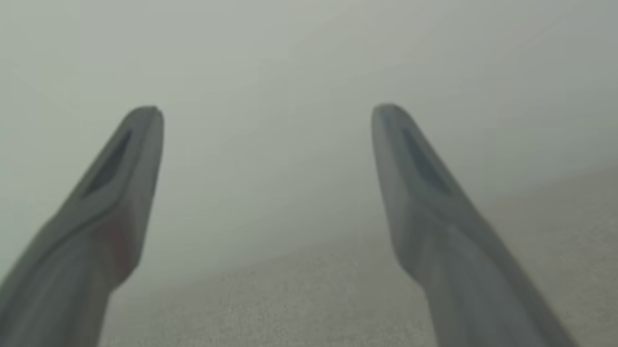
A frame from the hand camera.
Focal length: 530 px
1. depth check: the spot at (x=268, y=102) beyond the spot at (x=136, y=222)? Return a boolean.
true
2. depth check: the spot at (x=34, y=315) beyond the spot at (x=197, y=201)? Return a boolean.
false
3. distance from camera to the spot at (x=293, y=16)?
55.2 cm
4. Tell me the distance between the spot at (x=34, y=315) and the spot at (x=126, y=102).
52.6 cm
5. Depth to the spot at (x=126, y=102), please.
55.7 cm
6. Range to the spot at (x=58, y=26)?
51.5 cm
